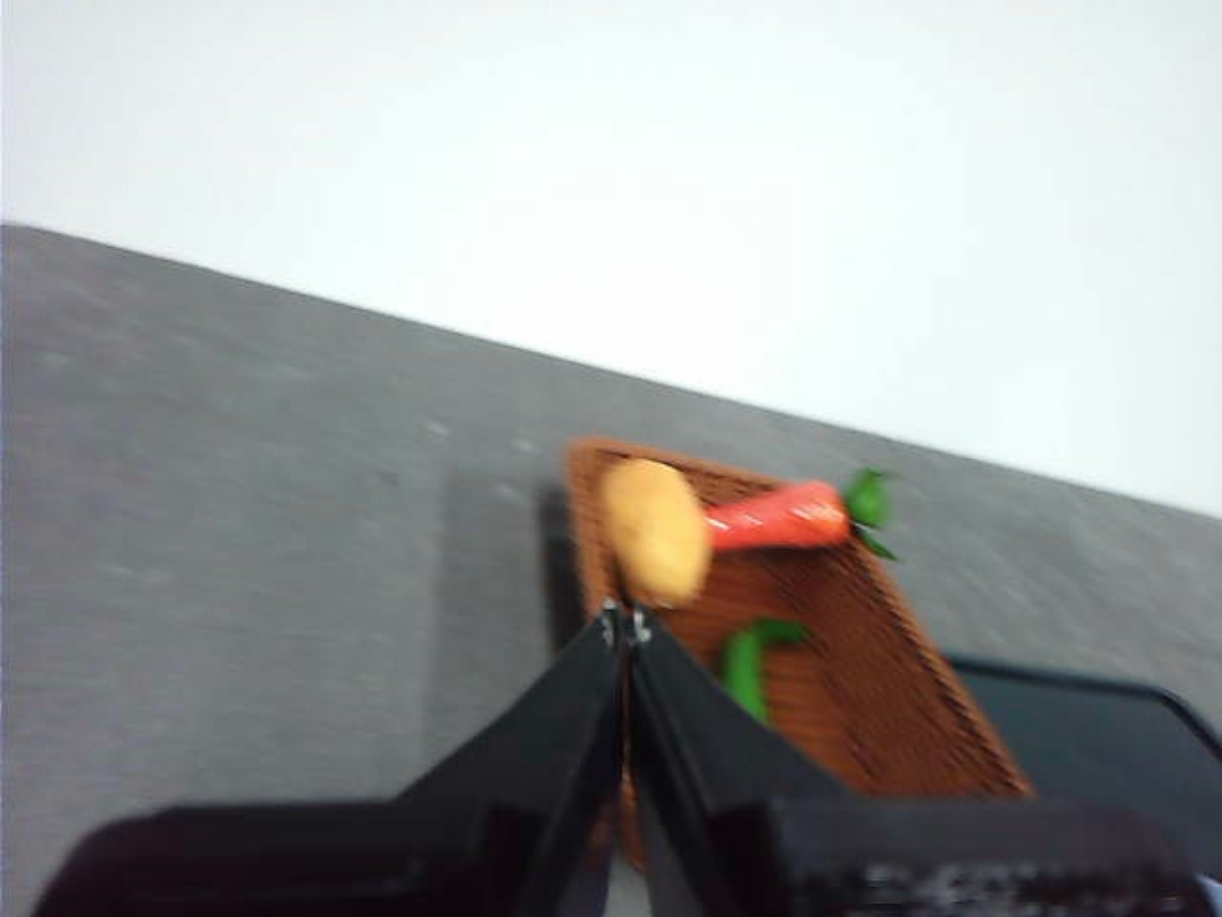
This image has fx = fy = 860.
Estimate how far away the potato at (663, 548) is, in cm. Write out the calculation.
Actual size ~ 8.7 cm
Edge pixels: (634, 459), (682, 604)
Size in the image = sqrt((682 - 634)**2 + (604 - 459)**2) = 153 px
Distance = focal length * actual size / size in the image = 860 * 8.7 / 153 = 48.9 cm
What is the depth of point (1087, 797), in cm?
49.4
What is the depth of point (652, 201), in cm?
75.2
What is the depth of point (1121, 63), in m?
0.762
